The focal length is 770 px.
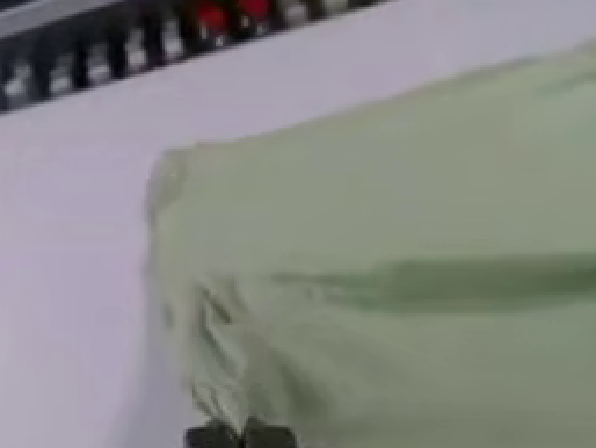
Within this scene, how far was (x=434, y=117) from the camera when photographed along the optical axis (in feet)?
1.50

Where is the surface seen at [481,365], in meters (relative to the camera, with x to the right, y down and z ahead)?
(0.067, 0.053, 0.295)

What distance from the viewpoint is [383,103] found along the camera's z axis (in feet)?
1.59

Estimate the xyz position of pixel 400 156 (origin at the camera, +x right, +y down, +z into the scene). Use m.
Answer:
(0.054, -0.036, 0.430)

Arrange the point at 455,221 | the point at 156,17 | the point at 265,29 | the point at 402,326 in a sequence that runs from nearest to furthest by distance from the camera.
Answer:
the point at 402,326 → the point at 455,221 → the point at 265,29 → the point at 156,17

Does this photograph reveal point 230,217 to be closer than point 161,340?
No

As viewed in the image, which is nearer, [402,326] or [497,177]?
[402,326]

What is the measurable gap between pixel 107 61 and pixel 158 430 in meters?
1.17

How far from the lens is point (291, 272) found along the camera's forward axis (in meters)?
0.35

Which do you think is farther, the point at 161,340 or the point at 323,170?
the point at 323,170

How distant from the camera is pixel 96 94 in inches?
24.35

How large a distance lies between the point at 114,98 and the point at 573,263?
0.40m

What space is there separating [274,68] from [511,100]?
0.622ft

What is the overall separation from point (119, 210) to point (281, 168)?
102 mm

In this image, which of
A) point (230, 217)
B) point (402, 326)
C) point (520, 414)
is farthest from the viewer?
point (230, 217)

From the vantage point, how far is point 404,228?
37.1 centimetres

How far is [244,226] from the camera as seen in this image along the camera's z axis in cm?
40.1

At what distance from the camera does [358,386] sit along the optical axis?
29.5 centimetres

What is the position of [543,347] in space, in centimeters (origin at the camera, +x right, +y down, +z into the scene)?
(9.0, 4.6, 29.9)

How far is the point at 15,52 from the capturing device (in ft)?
4.83

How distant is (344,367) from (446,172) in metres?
0.15

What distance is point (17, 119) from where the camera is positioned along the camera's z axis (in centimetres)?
61.5

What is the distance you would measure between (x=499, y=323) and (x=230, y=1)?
1.19 metres
